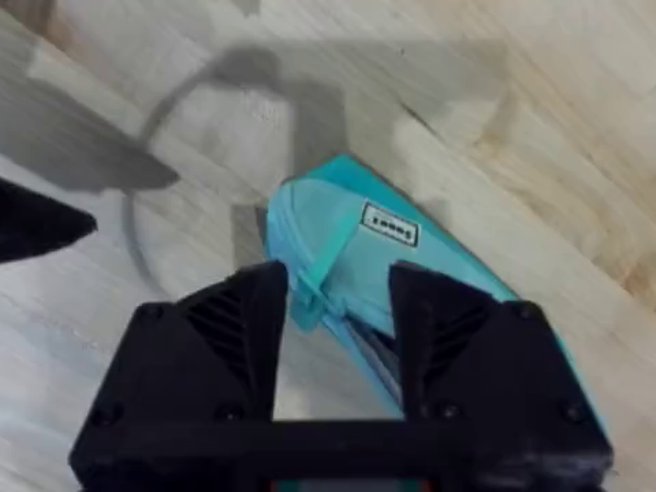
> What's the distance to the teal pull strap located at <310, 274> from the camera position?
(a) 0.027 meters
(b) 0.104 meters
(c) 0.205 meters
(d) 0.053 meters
c
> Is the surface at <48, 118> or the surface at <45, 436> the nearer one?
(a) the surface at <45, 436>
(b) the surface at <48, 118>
b
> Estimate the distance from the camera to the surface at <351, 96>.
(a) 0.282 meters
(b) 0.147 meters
a
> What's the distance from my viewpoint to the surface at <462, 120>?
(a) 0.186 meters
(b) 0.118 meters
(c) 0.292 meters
c
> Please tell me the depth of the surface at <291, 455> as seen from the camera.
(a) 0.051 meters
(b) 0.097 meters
b
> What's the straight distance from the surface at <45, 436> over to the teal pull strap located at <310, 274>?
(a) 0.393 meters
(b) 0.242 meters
b
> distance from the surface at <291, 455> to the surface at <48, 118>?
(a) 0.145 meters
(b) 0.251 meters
b
